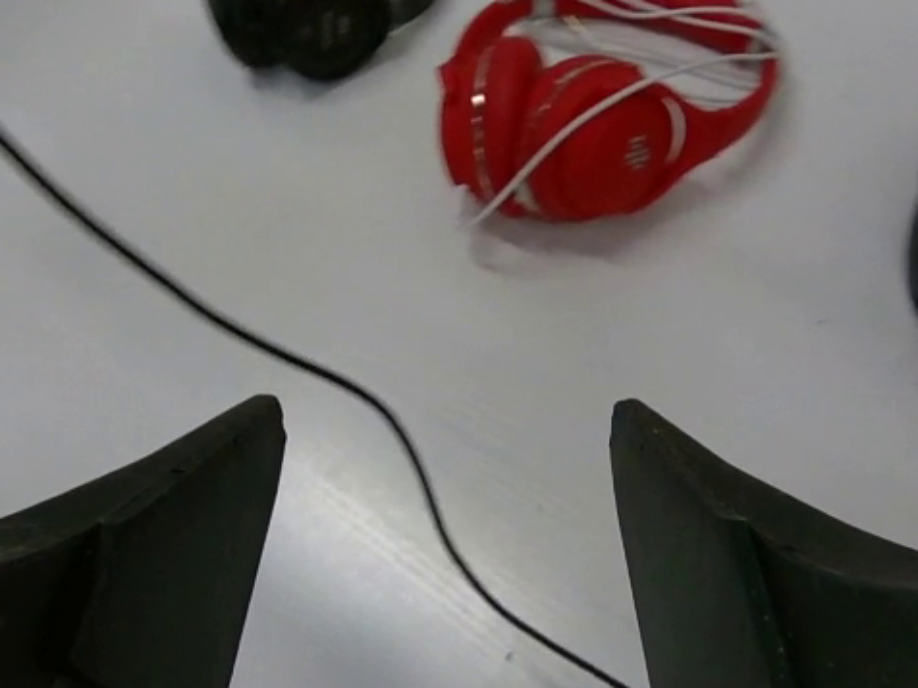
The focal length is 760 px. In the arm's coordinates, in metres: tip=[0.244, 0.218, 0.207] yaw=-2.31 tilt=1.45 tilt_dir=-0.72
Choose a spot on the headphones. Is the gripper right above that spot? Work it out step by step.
Headphones: pixel (315, 16)
Going straight down, the gripper lands at: (544, 618)
Gap right in the picture ≈ -0.115 m
Gap up in the picture ≈ 0.336 m
Picture right, in the arm's axes = (cos(yaw), sin(yaw)) = (cos(-2.31), sin(-2.31)) = (-0.674, -0.739)
Picture up, in the arm's axes = (-sin(yaw), cos(yaw)) = (0.739, -0.674)
Move = gap right × picture right + gap up × picture up = -0.115 × (-0.674, -0.739) + 0.336 × (0.739, -0.674) = (0.326, -0.141) m
New position = tip + move = (0.244, 0.218) + (0.326, -0.141) = (0.570, 0.077) m
Distance to move = √(0.326² + (-0.141)²) = 0.355 m
Lined up (within 0.02 m)? 0.355 ≥ 0.02, so no
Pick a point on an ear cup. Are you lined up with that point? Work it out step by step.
Ear cup: pixel (606, 170)
Going straight down, the gripper lands at: (544, 618)
Gap right in the picture ≈ 0.045 m
Gap up in the picture ≈ 0.188 m
Picture right, in the arm's axes = (cos(yaw), sin(yaw)) = (cos(-2.31), sin(-2.31)) = (-0.674, -0.739)
Picture up, in the arm's axes = (-sin(yaw), cos(yaw)) = (0.739, -0.674)
Move = gap right × picture right + gap up × picture up = 0.045 × (-0.674, -0.739) + 0.188 × (0.739, -0.674) = (0.109, -0.160) m
New position = tip + move = (0.244, 0.218) + (0.109, -0.160) = (0.353, 0.058) m
Distance to move = √(0.109² + (-0.160)²) = 0.194 m
Lined up (within 0.02 m)? 0.194 ≥ 0.02, so no
